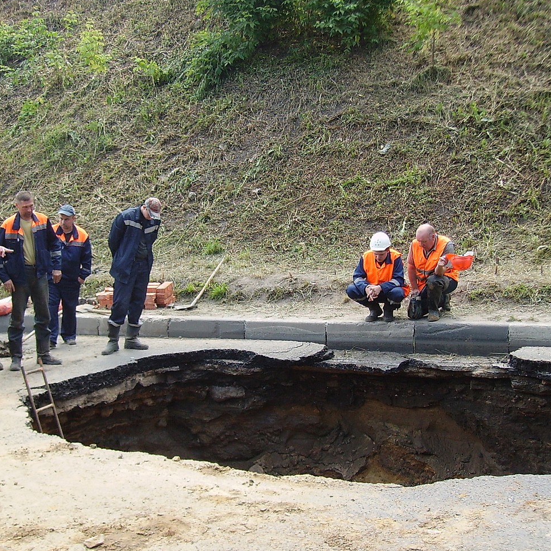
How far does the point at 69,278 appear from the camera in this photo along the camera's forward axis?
26.4 ft

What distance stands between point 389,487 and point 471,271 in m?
4.94

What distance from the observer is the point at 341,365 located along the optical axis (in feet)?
22.6

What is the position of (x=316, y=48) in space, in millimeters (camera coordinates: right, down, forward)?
(786, -4283, 12641)

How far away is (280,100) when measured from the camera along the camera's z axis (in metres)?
12.3

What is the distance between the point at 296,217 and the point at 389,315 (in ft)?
11.2

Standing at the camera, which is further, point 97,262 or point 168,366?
point 97,262

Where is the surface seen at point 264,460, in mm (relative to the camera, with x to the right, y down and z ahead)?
(-117, 1981, 7177)

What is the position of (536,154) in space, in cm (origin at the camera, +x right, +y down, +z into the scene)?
(390, -181, 994)

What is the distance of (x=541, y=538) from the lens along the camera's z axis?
3.41m

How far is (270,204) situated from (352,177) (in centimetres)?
139

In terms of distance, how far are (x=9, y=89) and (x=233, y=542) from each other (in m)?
14.1

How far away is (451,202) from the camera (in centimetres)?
994

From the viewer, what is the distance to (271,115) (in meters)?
12.2

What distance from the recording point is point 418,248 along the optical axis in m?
7.38

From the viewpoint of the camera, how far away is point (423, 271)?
739 cm

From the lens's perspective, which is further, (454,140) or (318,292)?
(454,140)

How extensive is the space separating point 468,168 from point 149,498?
305 inches

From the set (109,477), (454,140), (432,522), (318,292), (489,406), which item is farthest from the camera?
(454,140)

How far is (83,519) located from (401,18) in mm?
11298

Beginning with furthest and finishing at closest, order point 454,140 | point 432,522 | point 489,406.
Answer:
point 454,140 > point 489,406 > point 432,522

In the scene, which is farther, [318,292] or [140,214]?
[318,292]

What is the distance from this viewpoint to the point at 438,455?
6820 millimetres
